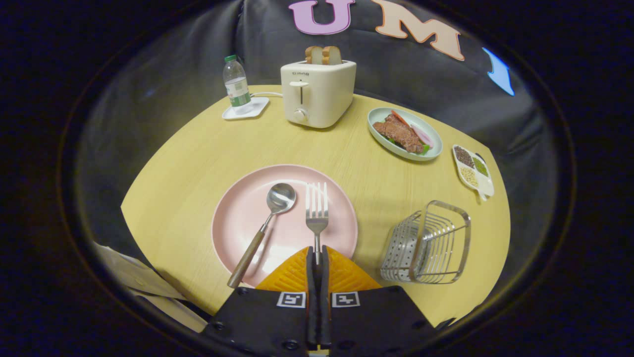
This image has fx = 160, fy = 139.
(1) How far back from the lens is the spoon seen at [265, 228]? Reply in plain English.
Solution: It's roughly 206 millimetres from the lens.
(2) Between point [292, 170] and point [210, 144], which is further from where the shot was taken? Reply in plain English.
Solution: Farther: point [210, 144]
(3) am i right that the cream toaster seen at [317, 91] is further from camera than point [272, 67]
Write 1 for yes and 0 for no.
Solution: 0
